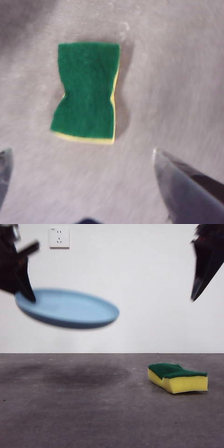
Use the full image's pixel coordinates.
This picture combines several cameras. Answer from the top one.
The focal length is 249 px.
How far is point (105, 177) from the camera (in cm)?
27.6
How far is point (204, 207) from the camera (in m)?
0.089
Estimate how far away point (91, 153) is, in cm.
28.4
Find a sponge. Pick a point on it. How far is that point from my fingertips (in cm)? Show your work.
Where the fingertips would meet: at (83, 155), depth ≈ 13.4 cm
Sponge: at (87, 91), depth ≈ 25.6 cm
Ahead = object depth − fingertip depth = 25.6 − 13.4 = 12.2 cm
Right of the fingertips ≈ 0.3 cm
Down from the fingertips ≈ -4.2 cm
Distance = √(ahead² + right² + down²) = √(12.2² + 0.3² + (-4.2)²) = 12.9 cm
